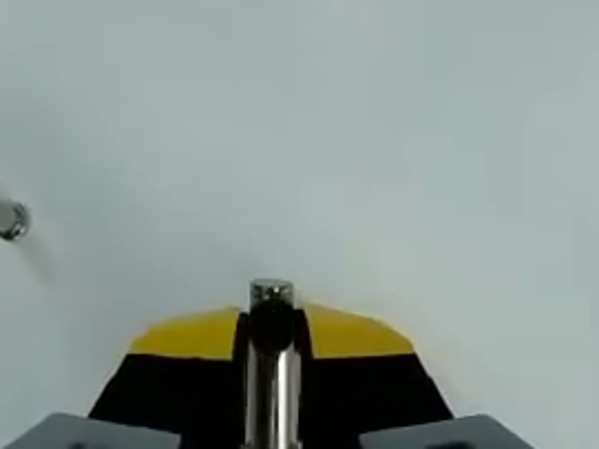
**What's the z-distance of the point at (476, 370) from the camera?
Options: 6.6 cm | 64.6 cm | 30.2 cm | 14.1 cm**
14.1 cm

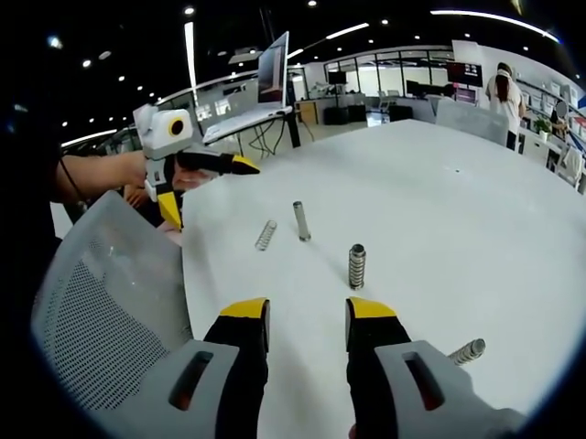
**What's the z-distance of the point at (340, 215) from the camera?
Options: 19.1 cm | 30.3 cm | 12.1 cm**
30.3 cm

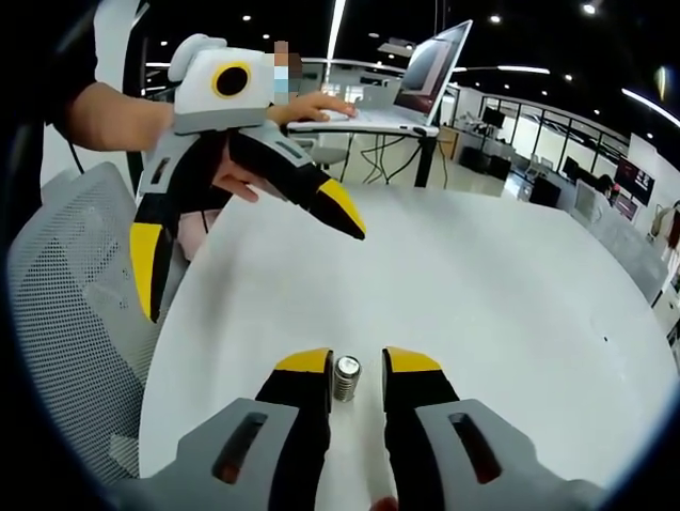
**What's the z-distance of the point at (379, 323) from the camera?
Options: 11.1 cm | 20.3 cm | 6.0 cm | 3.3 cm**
20.3 cm

